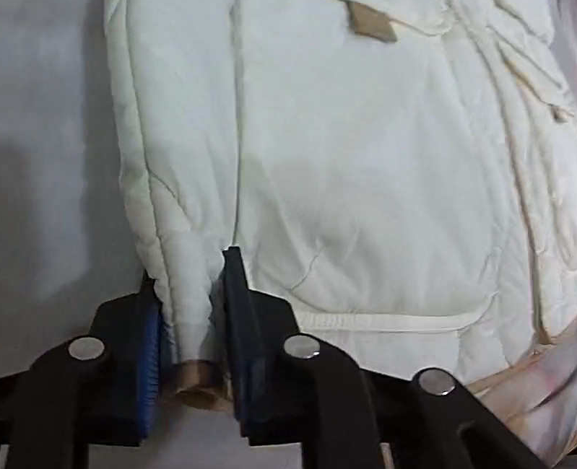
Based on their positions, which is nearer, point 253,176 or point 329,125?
point 253,176

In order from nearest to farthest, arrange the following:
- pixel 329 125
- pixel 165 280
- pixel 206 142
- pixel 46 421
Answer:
pixel 46 421 < pixel 165 280 < pixel 206 142 < pixel 329 125

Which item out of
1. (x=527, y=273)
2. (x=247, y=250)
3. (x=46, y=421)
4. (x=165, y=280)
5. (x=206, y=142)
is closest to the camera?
(x=46, y=421)

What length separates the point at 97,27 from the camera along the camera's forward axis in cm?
13.5

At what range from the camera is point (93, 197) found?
124 millimetres

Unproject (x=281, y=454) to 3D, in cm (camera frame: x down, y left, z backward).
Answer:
(7.8, -0.1, -14.5)

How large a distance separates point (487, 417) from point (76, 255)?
111mm

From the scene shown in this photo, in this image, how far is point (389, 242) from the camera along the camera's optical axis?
0.185 m

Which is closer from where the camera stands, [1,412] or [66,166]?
[1,412]

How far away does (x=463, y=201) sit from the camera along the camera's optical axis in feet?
0.763

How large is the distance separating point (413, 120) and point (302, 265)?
0.105 metres

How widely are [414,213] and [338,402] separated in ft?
0.477

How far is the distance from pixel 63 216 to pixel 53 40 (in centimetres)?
6.2

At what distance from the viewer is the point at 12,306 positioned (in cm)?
10.4

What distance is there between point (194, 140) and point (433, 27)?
0.677 ft

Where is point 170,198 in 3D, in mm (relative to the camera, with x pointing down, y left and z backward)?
(-9, 30, -111)

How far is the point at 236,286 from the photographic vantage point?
10.4 cm

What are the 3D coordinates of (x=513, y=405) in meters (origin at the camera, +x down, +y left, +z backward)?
(0.106, -0.139, -0.231)

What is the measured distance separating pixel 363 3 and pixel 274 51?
0.076 meters

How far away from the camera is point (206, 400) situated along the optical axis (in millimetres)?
108

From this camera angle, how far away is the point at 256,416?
0.239 feet

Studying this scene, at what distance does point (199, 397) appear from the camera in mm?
106
